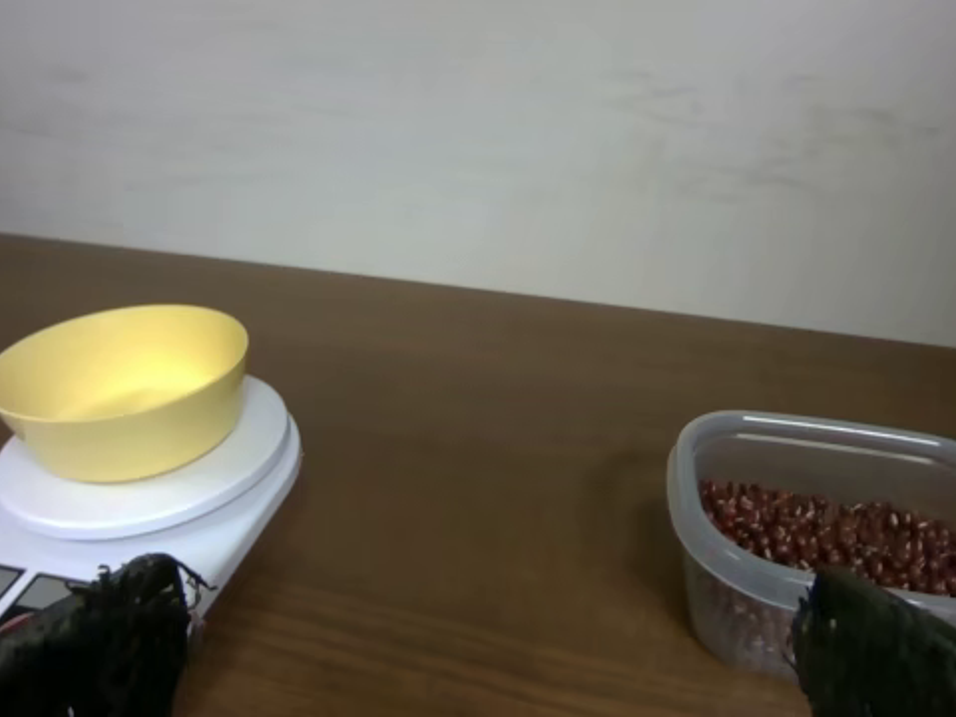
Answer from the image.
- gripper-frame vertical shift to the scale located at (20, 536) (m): 0.13 down
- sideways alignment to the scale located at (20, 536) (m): 0.22 left
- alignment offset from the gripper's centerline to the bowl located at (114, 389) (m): 0.22 left / 0.10 down
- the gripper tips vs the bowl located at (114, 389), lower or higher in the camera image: lower
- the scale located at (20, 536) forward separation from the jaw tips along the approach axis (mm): 161
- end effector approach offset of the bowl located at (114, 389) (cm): 26
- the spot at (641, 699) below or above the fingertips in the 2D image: below
